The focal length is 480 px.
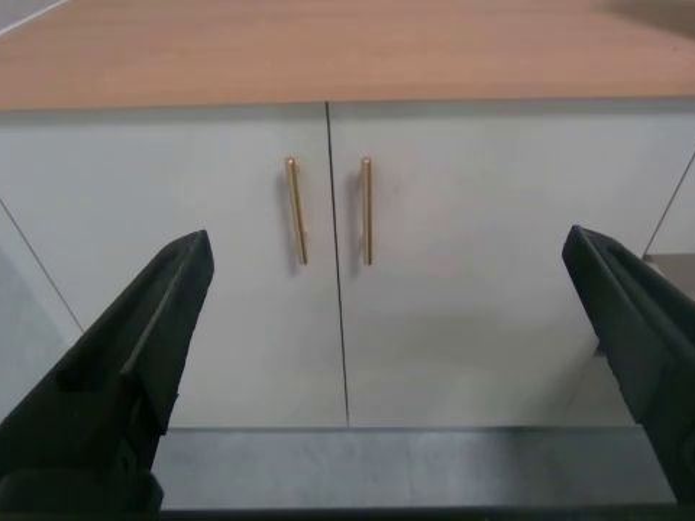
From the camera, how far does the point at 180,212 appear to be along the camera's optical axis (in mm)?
581

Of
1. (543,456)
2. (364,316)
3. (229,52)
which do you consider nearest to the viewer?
(229,52)

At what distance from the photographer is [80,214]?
58.3 cm

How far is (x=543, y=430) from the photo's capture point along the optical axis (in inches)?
41.36

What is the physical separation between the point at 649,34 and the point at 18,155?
77.1cm

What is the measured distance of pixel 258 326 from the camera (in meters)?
0.731

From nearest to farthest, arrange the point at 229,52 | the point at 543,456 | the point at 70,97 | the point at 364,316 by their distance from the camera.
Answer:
the point at 70,97, the point at 229,52, the point at 364,316, the point at 543,456

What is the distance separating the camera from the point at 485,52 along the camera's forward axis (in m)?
0.536

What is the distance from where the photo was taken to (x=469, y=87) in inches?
18.17

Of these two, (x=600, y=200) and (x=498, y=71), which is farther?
(x=600, y=200)

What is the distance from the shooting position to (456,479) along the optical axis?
38.72 inches

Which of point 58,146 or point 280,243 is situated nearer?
point 58,146

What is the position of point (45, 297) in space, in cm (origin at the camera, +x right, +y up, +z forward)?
(-43.3, -5.4, 68.0)

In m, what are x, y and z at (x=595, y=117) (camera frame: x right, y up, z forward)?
(0.263, 0.151, 0.494)

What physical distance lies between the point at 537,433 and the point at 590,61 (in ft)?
2.713

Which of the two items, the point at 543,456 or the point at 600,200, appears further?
the point at 543,456

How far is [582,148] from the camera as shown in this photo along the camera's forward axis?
1.707 feet

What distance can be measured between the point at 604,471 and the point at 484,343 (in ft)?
1.647

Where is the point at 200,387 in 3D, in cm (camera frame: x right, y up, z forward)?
(-26.2, -22.7, 84.3)

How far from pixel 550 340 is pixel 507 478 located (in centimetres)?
39.7

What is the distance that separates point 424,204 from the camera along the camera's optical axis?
57.4 centimetres

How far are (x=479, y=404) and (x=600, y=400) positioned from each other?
0.727 ft

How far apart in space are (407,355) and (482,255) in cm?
24.0
